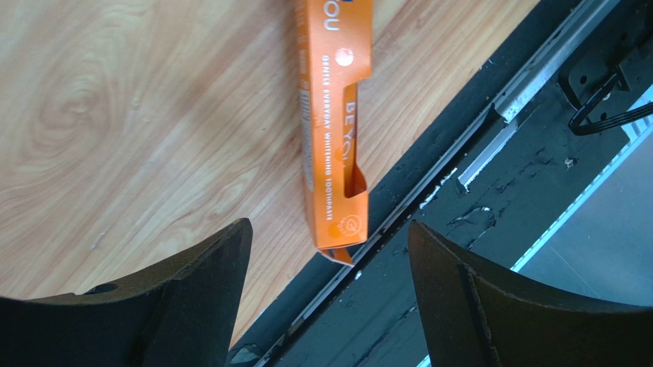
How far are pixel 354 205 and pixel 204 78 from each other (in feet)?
0.361

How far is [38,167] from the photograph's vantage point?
0.175m

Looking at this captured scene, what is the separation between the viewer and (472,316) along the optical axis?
0.272 feet

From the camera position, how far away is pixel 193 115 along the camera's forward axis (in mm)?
187

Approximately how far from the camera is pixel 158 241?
0.206 meters

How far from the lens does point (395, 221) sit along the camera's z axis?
9.99 inches

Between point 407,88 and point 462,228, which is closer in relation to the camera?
point 407,88

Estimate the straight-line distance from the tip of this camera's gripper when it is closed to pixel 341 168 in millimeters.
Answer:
43

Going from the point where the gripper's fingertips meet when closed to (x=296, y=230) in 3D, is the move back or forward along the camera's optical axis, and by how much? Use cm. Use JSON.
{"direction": "forward", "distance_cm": 8.0}

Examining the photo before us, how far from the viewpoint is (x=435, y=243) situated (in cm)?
11.4

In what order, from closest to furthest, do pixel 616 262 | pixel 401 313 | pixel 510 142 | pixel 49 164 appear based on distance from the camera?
pixel 49 164 < pixel 510 142 < pixel 401 313 < pixel 616 262

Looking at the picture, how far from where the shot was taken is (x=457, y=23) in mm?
210

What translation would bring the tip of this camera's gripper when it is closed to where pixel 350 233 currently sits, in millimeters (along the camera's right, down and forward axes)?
(12, 8, 46)

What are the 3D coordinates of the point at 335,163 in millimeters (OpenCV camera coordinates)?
(2, -12, 178)

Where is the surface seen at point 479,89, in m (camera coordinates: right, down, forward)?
(0.105, -0.069, 0.233)

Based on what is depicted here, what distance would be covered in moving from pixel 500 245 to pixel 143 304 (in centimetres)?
28.0

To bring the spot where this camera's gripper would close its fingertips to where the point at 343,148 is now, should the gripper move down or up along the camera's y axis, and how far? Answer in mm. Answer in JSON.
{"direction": "up", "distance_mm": 39}

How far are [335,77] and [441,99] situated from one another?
9.5cm

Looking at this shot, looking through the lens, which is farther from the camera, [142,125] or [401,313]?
[401,313]

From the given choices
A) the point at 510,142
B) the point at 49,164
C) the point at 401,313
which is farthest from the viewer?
the point at 401,313

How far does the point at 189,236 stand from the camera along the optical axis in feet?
0.690

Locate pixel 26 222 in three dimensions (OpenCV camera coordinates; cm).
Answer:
(-17.0, 2.0, 18.3)

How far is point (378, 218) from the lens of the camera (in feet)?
0.813

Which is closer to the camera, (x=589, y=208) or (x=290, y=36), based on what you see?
(x=290, y=36)

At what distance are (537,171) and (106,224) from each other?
0.308 metres

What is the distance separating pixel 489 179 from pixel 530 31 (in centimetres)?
10.7

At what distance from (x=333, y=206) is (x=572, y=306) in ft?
0.440
